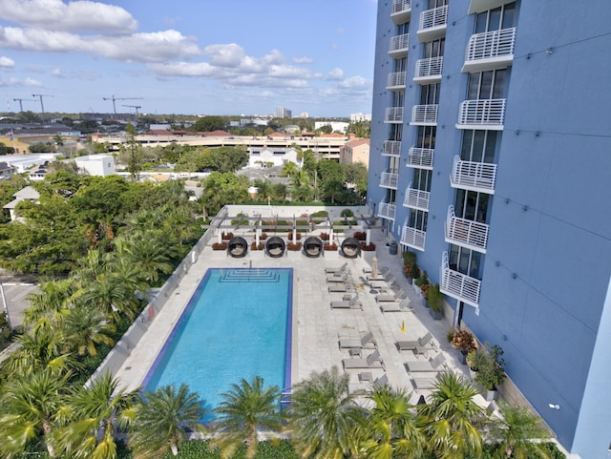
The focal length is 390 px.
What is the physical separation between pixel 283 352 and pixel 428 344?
20.9 ft

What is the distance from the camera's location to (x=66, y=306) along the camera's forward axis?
15.7 meters

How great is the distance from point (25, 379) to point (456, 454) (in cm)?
1178

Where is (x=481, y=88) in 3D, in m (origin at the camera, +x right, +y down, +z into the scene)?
(6.79, -5.44, 15.11)

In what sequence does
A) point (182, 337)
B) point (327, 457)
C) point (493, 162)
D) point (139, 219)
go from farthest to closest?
point (139, 219)
point (182, 337)
point (493, 162)
point (327, 457)

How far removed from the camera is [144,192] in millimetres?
35250

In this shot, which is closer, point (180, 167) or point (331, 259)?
point (331, 259)

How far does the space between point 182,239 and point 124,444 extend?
18.0 metres

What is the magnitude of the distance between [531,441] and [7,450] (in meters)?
12.9

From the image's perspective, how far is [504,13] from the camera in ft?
45.7

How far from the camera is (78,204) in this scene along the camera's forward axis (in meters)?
28.9

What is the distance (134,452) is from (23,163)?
89.0 m

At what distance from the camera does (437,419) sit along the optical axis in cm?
1030

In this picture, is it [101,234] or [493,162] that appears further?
[101,234]

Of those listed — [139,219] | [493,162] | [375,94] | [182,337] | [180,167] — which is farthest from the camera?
[180,167]

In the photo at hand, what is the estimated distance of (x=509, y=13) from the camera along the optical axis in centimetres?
1373

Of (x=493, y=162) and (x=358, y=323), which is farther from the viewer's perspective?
(x=358, y=323)

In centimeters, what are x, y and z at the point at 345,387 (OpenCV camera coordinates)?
(112, 447, 1106)

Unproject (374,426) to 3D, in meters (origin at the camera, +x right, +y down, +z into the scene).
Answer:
(1.74, 4.94, 9.84)

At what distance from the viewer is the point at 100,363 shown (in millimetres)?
15273

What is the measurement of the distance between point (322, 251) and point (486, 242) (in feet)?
52.3

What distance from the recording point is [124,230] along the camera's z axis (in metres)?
27.8

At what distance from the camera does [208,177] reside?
157 ft
